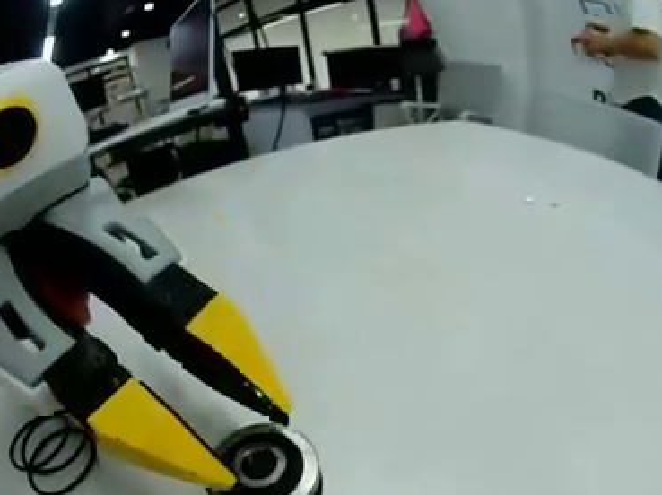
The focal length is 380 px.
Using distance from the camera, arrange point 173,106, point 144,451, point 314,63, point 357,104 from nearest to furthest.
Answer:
point 144,451, point 173,106, point 357,104, point 314,63

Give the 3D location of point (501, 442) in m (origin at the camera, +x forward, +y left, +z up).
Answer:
(0.134, -0.076, -0.076)

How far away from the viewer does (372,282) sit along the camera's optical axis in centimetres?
25.1

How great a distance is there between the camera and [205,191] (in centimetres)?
50.3

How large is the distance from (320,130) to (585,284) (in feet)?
6.768

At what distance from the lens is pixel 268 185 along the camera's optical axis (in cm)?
48.6

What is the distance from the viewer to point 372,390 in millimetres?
166

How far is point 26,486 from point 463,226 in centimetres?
36.8

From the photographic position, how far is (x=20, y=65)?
0.287 feet

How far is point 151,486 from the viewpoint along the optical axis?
0.119m

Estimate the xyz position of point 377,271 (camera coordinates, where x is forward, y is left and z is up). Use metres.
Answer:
(0.264, -0.032, -0.016)

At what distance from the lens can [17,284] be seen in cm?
10.0

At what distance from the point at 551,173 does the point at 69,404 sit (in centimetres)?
64.7

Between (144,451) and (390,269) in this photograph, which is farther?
(390,269)

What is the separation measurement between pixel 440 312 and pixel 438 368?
0.047 m

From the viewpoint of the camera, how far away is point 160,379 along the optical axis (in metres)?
0.178

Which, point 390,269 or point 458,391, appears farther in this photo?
point 390,269

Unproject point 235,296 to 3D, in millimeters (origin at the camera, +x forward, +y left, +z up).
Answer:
(247, 63, -32)

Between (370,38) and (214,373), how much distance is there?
3.969m

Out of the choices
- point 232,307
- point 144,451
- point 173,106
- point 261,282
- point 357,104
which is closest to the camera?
point 144,451

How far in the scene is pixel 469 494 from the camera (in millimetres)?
114

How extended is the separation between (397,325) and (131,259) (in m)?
0.143

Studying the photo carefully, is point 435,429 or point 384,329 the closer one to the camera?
point 435,429
